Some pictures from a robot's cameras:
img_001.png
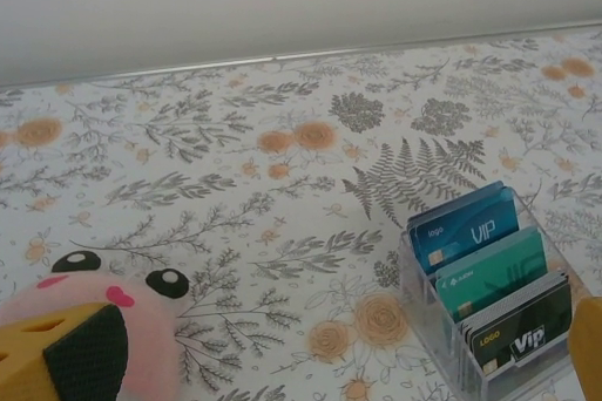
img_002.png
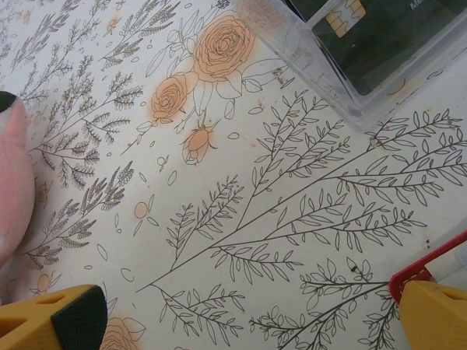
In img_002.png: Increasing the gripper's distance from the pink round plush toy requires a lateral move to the right.
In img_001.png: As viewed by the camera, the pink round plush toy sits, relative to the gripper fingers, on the left.
